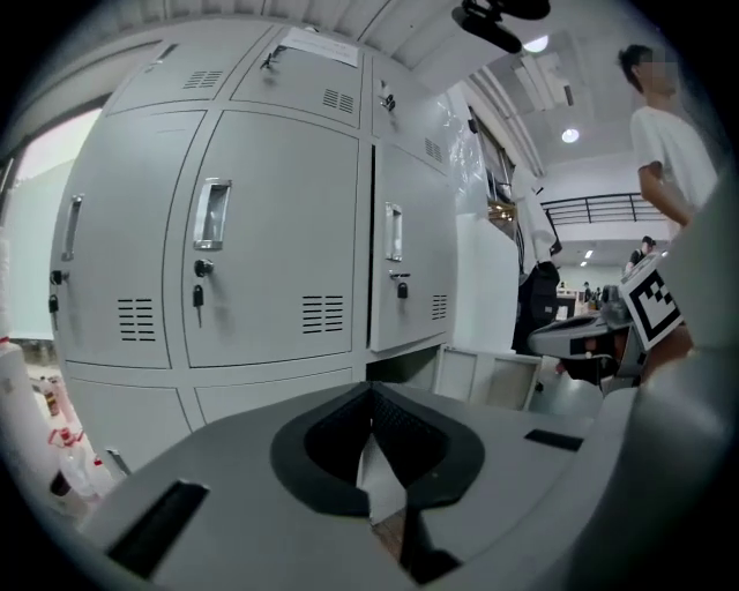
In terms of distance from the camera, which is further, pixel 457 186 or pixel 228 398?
pixel 457 186

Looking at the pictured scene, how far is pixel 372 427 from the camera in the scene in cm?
9.7

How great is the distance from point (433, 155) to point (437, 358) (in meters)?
0.594

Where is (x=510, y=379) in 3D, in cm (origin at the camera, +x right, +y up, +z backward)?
(35.5, -20.5, -33.9)

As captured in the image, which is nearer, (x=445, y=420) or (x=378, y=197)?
(x=445, y=420)

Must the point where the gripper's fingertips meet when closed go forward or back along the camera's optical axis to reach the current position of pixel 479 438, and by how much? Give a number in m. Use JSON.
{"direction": "back", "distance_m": 0.062}

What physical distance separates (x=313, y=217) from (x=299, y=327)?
0.575 feet

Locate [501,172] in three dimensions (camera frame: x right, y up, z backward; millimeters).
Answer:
(3176, 2978, -3014)

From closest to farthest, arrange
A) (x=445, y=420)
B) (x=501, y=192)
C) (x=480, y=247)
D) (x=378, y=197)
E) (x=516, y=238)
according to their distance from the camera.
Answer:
(x=445, y=420) < (x=378, y=197) < (x=480, y=247) < (x=516, y=238) < (x=501, y=192)

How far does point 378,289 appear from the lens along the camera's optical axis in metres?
0.302

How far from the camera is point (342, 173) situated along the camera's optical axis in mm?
275

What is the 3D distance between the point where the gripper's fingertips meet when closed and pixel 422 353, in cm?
47.6

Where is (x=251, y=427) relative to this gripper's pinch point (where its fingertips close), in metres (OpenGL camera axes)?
(-0.056, -0.001, 0.056)

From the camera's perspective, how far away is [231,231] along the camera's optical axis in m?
0.198

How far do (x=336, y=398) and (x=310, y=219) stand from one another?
25.6 centimetres

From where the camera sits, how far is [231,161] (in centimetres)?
18.1

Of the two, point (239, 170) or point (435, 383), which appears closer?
point (239, 170)

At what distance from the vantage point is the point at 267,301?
23.2 cm

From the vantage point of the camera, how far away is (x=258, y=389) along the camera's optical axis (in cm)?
22.6

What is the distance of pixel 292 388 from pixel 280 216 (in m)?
0.272

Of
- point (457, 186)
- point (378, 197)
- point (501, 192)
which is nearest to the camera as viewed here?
point (378, 197)

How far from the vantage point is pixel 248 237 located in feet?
0.694

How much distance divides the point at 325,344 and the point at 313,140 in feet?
1.188

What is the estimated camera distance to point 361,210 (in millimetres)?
300

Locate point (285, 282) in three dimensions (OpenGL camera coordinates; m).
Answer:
(-0.122, 0.022, -0.244)

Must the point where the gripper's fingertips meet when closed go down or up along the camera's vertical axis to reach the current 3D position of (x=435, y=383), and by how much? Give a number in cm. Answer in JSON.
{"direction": "down", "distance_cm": 20.4}

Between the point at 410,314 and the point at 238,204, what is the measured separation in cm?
35.7
